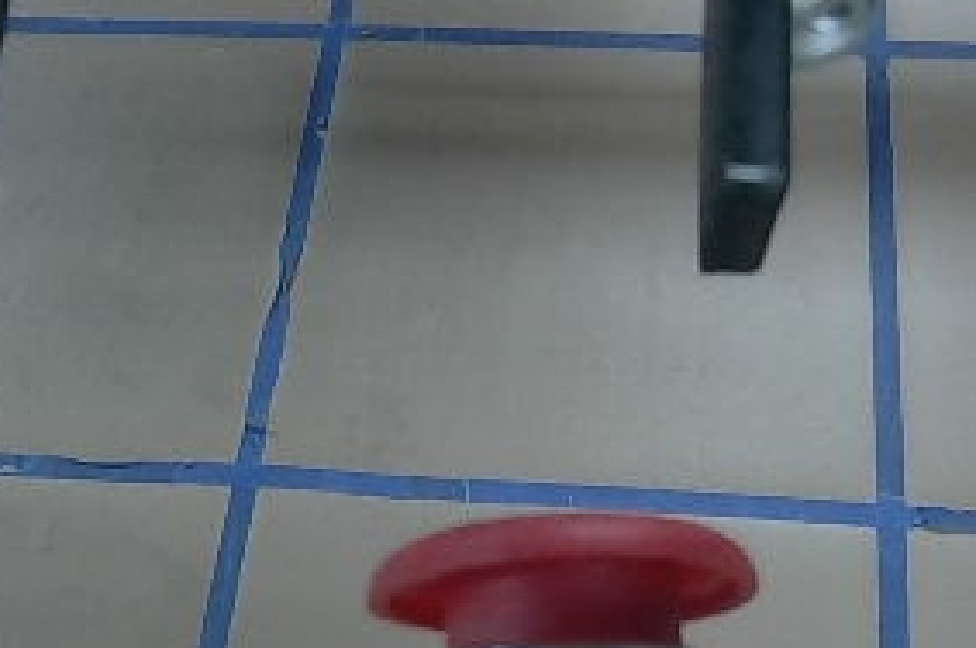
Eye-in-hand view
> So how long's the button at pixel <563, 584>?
36 millimeters
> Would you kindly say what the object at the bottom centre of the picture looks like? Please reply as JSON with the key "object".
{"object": "a red mushroom-shaped push button"}
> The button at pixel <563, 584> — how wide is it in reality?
12 millimeters
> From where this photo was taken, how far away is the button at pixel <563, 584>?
144 millimeters
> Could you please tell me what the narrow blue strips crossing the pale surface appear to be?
They appear to be strips of blue tape laid out in a grid.
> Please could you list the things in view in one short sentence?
In view are a red mushroom-shaped button, a dark bar-like part, a shiny metallic piece and a pale surface with blue lines.
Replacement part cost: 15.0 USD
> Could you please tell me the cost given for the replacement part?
15.0 USD
